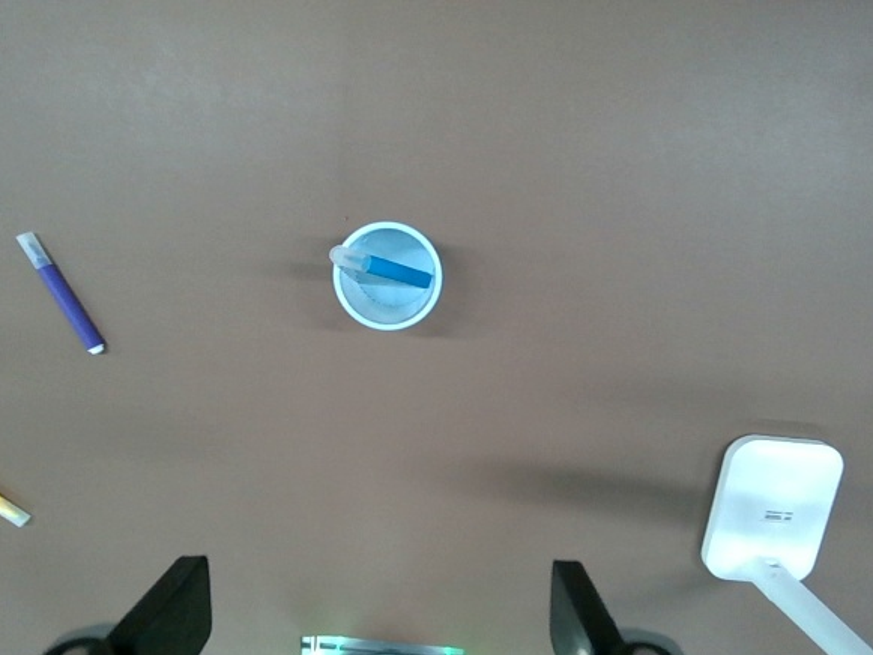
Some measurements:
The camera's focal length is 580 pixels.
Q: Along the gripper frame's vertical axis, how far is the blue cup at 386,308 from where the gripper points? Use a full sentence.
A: The gripper's vertical error to the blue cup at 386,308, expressed in its own frame, is 6.5 centimeters up.
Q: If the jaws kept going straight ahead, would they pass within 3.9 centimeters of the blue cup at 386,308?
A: no
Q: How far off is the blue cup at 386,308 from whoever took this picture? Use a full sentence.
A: The z-distance from the camera to the blue cup at 386,308 is 56.0 centimeters.
